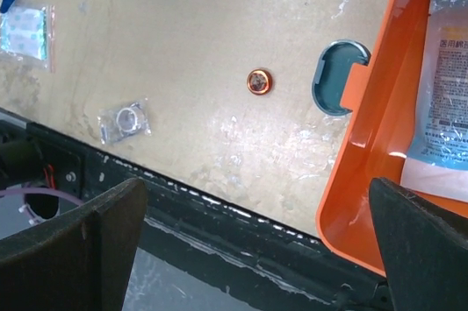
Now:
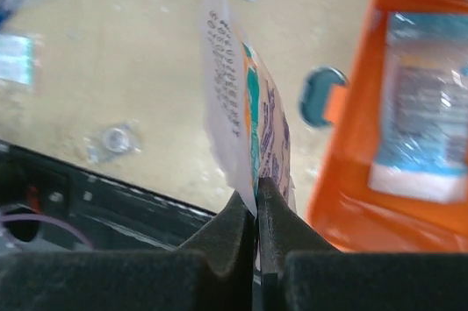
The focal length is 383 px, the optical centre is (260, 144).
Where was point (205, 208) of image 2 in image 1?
[218, 196]
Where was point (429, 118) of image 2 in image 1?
out of view
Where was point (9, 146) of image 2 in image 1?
[27, 123]
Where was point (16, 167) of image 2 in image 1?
[33, 145]
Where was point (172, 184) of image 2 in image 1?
[184, 169]
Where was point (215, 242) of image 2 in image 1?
on the gripper
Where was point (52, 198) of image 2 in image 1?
[67, 178]
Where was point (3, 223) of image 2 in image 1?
[26, 198]
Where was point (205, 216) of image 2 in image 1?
[218, 205]
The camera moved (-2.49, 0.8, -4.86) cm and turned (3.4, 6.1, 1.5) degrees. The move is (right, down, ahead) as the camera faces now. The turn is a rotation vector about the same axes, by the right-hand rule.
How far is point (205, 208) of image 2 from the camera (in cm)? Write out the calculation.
Same point in image 1: (218, 196)
Lens distortion: small
With the camera's turn undone = (218, 196) rotated by (-3.4, -6.1, -1.5) degrees = (177, 222)
Shift in x = 177 − 205 = -28 px
Pixels from centre = 177 − 260 = -83 px
Depth = (focal length × move right − pixels from centre × move ahead) / shift = (383 × (-2.49) − (-83) × (-4.86)) / (-28) = (-953.67 − 403.38) / (-28) = -1357.05 / (-28) = 48.5 cm
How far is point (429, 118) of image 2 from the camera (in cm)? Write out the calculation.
Same point in image 1: out of view, so can't triangulate
Depth ≈ 35.8 cm
